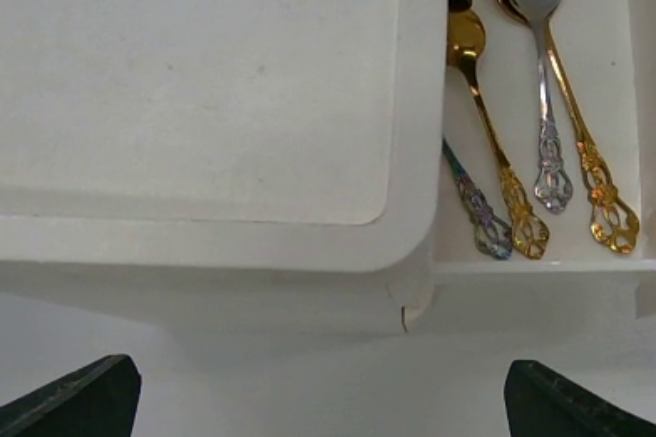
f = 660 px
Is the gold spoon seen at x=464, y=25 less than 37 cm away from the gripper tips or not? True or false?

True.

Estimate how far the ornate iridescent handle seen at x=491, y=228 sits to the left or right of the gripper tips.

Should be 8.4 cm right.

With 10 cm more along my pointing direction, would I still be short of the ornate iridescent handle seen at x=491, y=228? True or false?

True.

